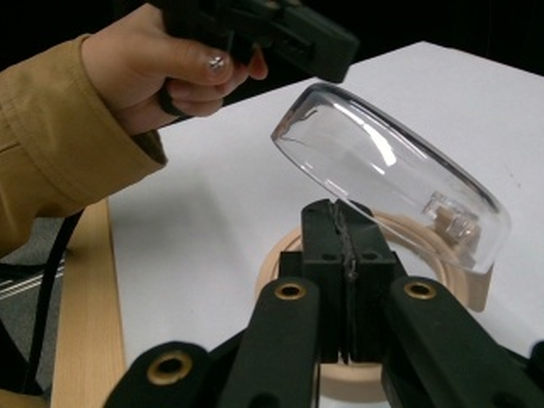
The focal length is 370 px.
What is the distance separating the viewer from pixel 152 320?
257 millimetres

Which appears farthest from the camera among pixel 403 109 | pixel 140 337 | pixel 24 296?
pixel 24 296

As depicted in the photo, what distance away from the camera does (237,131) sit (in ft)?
1.444

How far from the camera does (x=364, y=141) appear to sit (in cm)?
11.2

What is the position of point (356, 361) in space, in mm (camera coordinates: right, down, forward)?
(17, 32, 73)

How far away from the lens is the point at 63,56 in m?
0.249

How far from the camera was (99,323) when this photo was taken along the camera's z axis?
0.886ft

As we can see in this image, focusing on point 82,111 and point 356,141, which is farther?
point 82,111

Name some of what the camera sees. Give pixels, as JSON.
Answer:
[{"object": "beige ring", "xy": [470, 288]}, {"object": "hinge", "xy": [451, 220]}]

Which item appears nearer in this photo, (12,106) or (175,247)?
(12,106)

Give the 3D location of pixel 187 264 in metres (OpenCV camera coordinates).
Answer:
(-0.064, 0.046, 0.290)

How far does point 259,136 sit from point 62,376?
0.282 meters

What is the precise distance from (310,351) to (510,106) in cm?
42.5

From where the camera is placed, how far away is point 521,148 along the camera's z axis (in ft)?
1.043

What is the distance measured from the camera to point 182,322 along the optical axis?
25.1cm

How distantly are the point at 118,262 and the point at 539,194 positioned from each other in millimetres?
339

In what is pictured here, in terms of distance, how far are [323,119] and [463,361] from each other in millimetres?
86

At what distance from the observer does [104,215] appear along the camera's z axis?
367 millimetres
